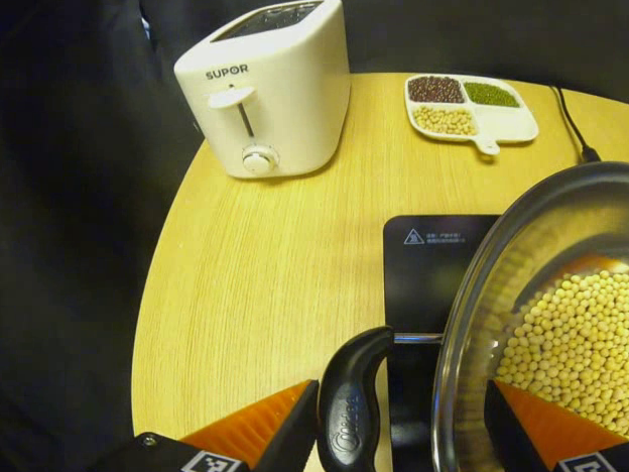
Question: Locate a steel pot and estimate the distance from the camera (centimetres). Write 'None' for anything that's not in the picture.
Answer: (615, 330), 14.1 centimeters

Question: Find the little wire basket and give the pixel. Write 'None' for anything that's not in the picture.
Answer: None

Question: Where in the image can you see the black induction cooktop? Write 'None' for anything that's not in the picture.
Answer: (428, 269)

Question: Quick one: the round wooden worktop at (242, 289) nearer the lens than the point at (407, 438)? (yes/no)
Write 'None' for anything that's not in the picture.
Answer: No

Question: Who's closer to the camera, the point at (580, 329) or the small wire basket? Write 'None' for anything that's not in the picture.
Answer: None

